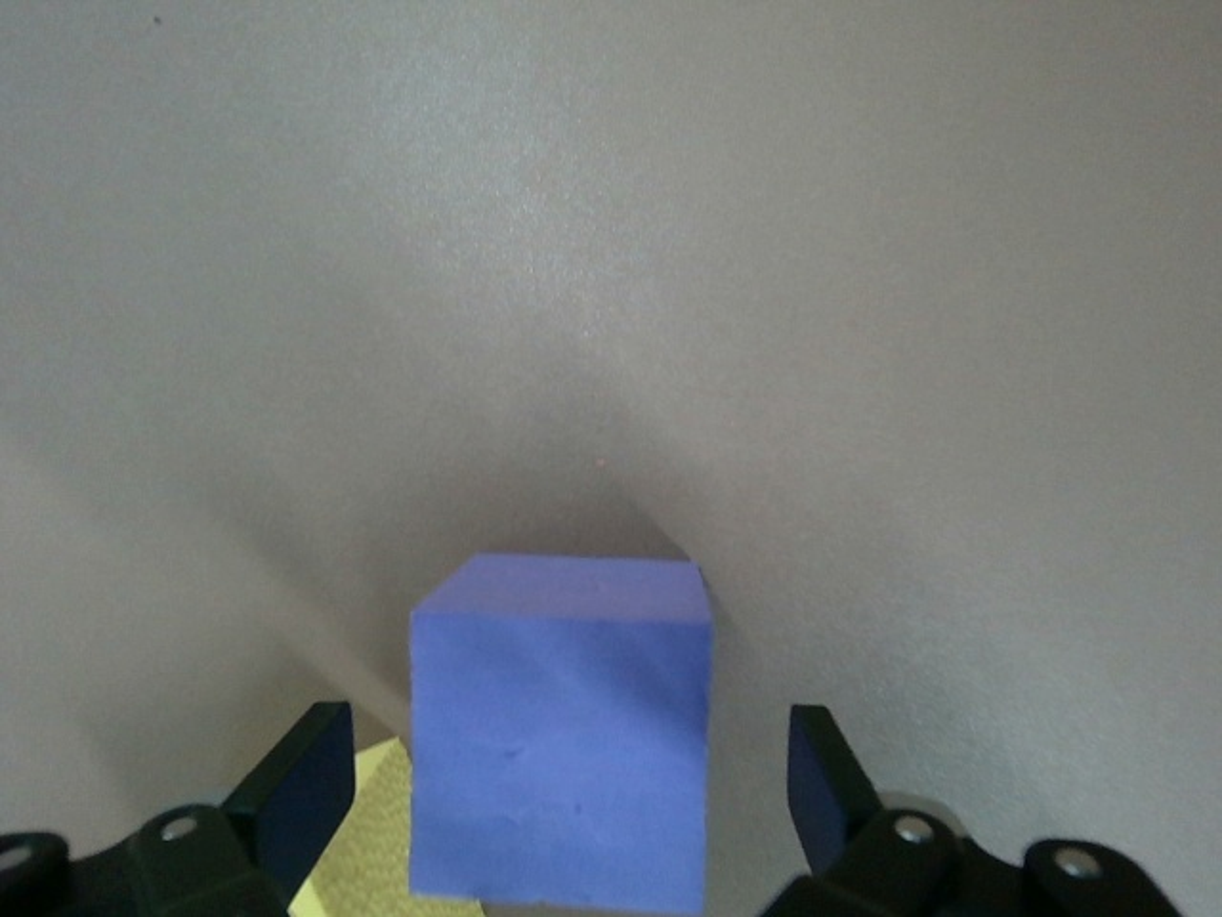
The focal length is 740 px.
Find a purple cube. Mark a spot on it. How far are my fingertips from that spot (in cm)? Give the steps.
Where the fingertips would meet: pixel (570, 746), depth ≈ 16.4 cm
Purple cube: pixel (562, 669), depth ≈ 14.4 cm
Ahead = object depth - fingertip depth = 14.4 - 16.4 = -2.0 cm
Right of the fingertips ≈ 0.0 cm
Down from the fingertips ≈ -2.3 cm
Distance = sqrt(ahead^2 + right^2 + down^2) = sqrt((-2.0)^2 + 0.0^2 + (-2.3)^2) = 3.0 cm
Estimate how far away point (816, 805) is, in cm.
12.9
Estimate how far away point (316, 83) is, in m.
0.19
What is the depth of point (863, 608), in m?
0.20
